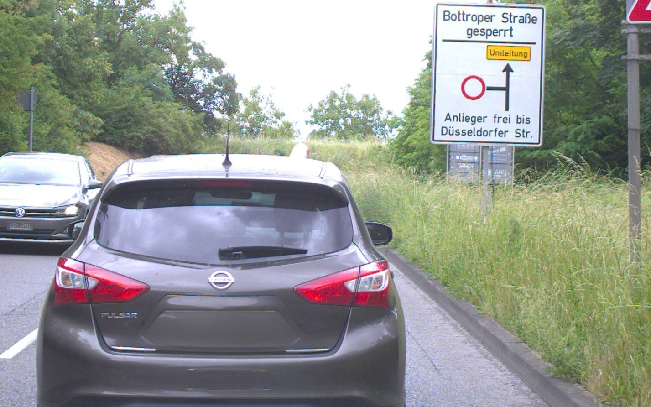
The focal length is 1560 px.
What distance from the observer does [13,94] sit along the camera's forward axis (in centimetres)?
3811

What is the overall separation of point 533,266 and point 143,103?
194 ft

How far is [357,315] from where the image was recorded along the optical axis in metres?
7.03

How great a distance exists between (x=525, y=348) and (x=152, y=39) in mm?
65350

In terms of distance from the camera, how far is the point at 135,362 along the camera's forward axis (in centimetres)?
698

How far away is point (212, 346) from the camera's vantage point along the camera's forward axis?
7.02 meters

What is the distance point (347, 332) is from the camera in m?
6.98

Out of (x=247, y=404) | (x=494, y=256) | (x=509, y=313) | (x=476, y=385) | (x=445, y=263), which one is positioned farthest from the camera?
(x=445, y=263)

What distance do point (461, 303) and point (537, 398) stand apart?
5338 mm

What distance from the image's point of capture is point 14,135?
136 ft

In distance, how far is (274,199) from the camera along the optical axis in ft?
24.1

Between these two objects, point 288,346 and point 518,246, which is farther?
point 518,246

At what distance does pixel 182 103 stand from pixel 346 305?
66676 millimetres

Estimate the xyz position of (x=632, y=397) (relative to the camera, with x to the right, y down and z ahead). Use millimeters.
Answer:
(1634, 1025, 8355)

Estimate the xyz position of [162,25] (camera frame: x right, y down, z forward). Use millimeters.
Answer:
(-7884, -8541, 75438)

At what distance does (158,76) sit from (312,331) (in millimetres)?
67771

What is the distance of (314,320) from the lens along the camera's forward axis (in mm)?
7045

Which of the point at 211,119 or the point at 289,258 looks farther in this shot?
the point at 211,119

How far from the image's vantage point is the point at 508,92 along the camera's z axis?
2223cm

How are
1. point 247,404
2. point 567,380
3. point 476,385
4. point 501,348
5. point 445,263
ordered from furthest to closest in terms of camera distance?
point 445,263, point 501,348, point 476,385, point 567,380, point 247,404

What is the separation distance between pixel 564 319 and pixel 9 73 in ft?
82.3

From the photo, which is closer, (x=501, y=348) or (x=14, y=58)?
(x=501, y=348)

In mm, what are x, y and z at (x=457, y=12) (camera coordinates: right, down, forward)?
(1871, -2696, 22151)
